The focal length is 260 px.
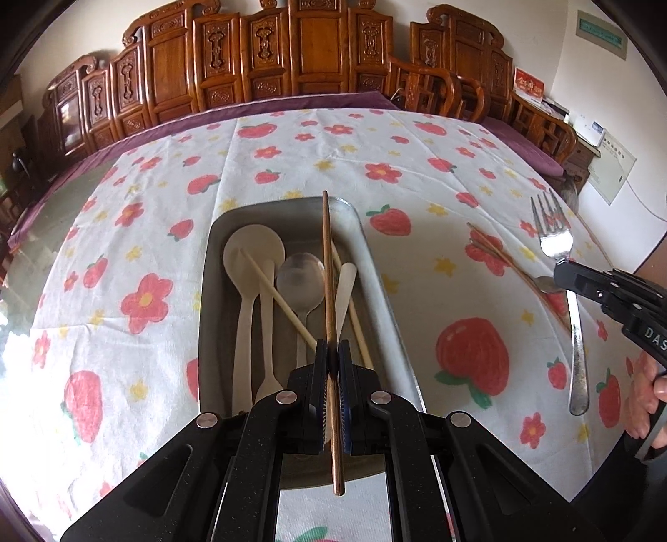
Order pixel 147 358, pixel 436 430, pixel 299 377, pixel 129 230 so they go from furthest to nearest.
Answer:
pixel 129 230 → pixel 147 358 → pixel 299 377 → pixel 436 430

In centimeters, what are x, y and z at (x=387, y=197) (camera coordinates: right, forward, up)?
(6.9, 30.7, 10.9)

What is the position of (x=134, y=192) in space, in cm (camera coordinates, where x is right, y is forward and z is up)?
(-33.9, 31.9, 15.6)

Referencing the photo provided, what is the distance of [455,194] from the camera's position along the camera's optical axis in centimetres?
32.6

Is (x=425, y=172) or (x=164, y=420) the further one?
(x=425, y=172)

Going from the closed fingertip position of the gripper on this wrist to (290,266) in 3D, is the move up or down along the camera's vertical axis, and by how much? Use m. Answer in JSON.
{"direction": "up", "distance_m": 0.049}

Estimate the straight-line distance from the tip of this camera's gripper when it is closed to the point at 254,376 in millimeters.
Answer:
82

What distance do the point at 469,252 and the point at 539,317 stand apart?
114 mm

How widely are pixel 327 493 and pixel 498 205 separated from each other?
0.42 metres

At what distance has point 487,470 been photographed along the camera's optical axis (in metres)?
0.05

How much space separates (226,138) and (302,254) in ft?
1.21

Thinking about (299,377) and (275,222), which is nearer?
(299,377)

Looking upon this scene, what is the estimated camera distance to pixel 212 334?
0.16 metres

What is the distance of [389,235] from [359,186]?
94 mm

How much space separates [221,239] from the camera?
0.671ft

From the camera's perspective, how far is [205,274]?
0.542 feet

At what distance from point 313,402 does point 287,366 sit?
11.1cm

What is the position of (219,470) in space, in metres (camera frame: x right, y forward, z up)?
(-0.033, 0.054, -0.054)

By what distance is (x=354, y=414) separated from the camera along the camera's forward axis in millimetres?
75

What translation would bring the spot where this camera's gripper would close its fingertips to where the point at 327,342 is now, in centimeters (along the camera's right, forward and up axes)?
(-0.2, -1.3, 0.7)

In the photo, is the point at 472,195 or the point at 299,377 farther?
the point at 472,195

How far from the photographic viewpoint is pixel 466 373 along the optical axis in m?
0.18

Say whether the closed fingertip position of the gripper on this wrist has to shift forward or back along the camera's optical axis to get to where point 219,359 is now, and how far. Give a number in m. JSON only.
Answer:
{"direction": "forward", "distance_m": 0.030}

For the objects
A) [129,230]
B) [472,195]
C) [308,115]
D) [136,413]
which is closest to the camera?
[136,413]

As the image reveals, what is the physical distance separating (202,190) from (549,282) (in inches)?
19.07

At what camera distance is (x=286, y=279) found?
209mm

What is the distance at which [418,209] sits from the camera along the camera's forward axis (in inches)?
11.69
